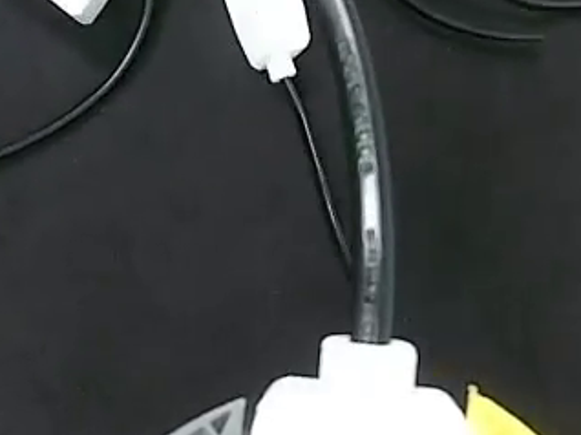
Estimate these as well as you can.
- the spot at (260, 15) camera distance (centimeters): 33.1
- lens-to-spot at (430, 137) distance (centimeters): 36.8
- the spot at (413, 19) range from camera (centimeters): 37.4
- 3D distance between the spot at (362, 371) and the spot at (565, 408) (centimeters): 28.4
- the spot at (565, 408) camera range (centimeters): 37.1
- the spot at (413, 19) ↔ the spot at (483, 306) distance (centimeters): 13.0
- the spot at (483, 306) or the spot at (362, 371) nearer camera: spot at (362, 371)
